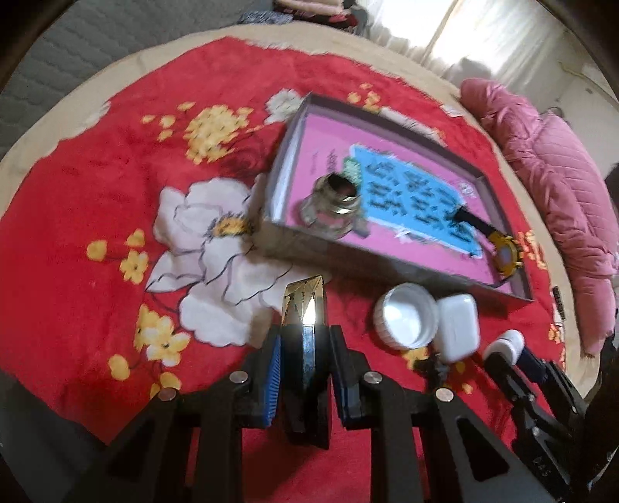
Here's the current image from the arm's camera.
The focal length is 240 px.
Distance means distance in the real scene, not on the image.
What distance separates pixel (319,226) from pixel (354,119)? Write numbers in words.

eight inches

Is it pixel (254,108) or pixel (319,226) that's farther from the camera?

pixel (254,108)

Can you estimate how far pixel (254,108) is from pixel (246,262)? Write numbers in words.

eight inches

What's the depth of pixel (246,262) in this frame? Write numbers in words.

six inches

